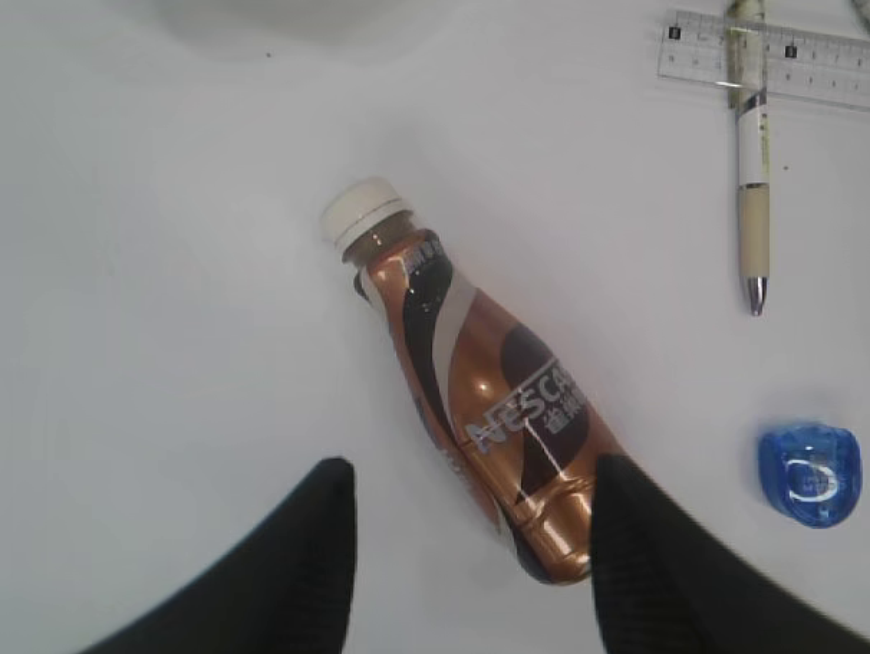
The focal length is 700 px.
Approach-axis distance from fingertips to the bottle at (514, 427), please. (in cm) Reply in plain English. For the fingertips to be even with the bottle at (514, 427), the arm must advance 11.5 cm.
Left of the end effector or right of it, where's the bottle at (514, 427)? Reply in plain English. To line up with the bottle at (514, 427), the gripper must shift right.
